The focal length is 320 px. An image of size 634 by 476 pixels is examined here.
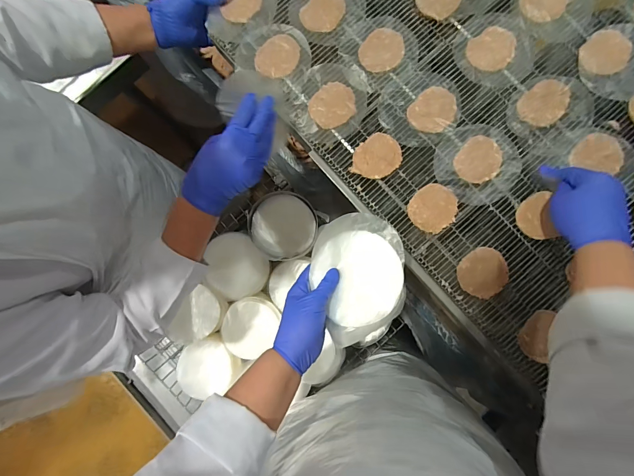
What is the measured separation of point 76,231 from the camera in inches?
14.62

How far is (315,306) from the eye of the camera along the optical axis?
1.354 feet

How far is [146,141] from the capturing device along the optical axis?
1.074 meters

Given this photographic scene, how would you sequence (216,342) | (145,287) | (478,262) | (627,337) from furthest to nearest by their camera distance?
(216,342)
(478,262)
(145,287)
(627,337)

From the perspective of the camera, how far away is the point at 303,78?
51.3cm

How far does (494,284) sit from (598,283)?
0.479 feet

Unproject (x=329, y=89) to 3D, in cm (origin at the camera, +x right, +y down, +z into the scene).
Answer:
(1.9, -23.2, 50.6)

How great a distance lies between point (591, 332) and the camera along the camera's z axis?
1.021 feet

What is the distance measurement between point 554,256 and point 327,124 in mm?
389

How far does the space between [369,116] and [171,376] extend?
695mm

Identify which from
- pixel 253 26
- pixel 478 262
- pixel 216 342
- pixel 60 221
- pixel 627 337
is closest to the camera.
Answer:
pixel 627 337

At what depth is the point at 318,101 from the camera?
50.8 cm

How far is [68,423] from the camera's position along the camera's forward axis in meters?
1.532

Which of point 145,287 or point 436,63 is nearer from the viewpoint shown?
point 145,287

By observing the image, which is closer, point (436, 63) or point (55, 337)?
point (55, 337)

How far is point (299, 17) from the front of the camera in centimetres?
51.5

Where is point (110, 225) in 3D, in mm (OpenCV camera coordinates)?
(-276, -17, 432)

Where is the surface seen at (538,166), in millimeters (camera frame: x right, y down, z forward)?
(329, -107, 480)

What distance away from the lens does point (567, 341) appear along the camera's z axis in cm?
33.1

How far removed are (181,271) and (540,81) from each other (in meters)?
0.597

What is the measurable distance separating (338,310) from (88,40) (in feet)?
1.809

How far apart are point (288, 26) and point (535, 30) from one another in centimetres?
38.1

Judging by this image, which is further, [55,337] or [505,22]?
[505,22]
